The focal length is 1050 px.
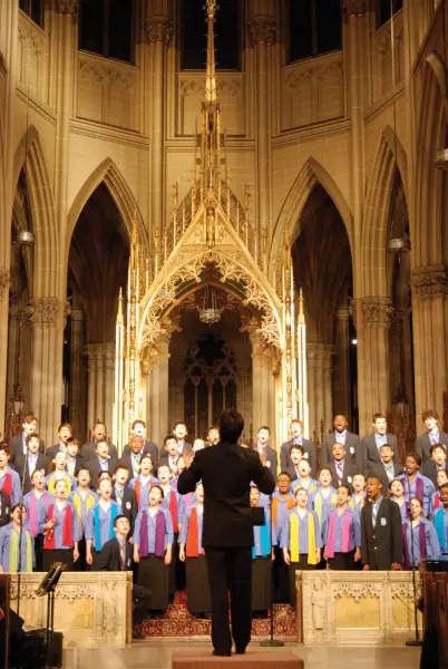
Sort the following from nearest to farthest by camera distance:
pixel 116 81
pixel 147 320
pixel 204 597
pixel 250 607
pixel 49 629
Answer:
pixel 250 607 → pixel 49 629 → pixel 204 597 → pixel 147 320 → pixel 116 81

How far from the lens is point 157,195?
64.1ft

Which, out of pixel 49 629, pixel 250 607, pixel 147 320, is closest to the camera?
pixel 250 607

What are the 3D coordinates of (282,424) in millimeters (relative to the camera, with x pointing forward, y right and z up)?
(15812, 882, -1352)

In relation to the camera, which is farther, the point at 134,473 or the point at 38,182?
the point at 38,182

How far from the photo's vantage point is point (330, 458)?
40.0 ft

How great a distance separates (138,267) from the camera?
16.5 metres

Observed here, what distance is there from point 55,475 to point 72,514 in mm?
984

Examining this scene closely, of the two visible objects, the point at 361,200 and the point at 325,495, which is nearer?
the point at 325,495

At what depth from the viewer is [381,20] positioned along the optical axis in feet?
62.6

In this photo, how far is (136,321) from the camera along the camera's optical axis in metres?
16.3

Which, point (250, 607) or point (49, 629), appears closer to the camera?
point (250, 607)

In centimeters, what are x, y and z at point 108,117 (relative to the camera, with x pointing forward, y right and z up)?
(1973, -217, 408)

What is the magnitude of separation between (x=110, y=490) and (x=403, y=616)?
3091mm

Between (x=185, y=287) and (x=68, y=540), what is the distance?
702 cm

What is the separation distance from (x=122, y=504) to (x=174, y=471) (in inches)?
46.6

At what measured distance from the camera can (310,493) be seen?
11.0 metres

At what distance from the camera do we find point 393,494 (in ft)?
34.6

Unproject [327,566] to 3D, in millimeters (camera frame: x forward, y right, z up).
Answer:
(10844, 1065, -2402)

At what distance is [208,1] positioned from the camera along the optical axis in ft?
57.6

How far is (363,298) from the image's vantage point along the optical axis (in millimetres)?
18484

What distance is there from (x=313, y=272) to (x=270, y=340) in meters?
6.47

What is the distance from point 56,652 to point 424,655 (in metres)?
2.88
